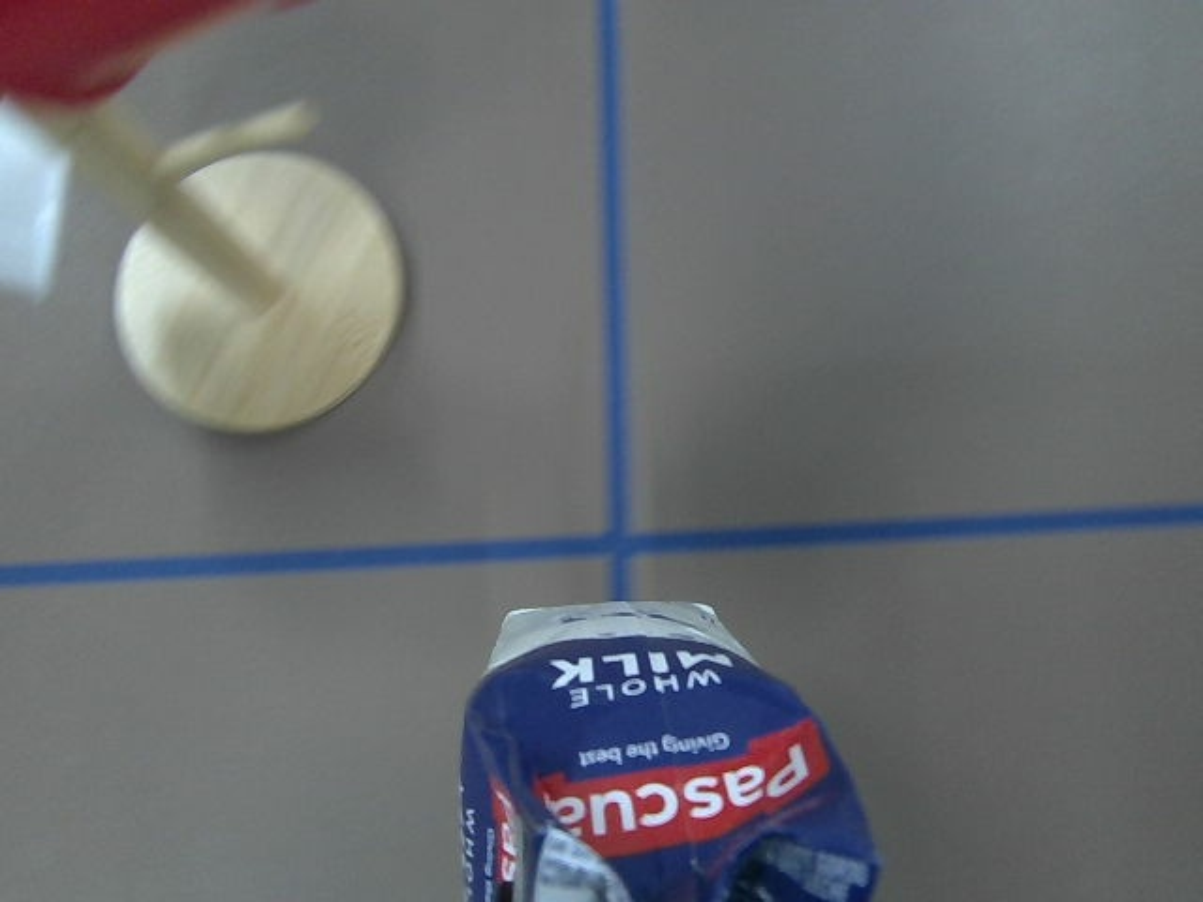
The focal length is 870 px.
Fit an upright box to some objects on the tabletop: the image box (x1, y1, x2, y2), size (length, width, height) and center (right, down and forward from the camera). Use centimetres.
wooden mug holder: [26, 103, 404, 432], [13.7, 13.2, 17.0], [-16.0, -8.6, 34.5] cm

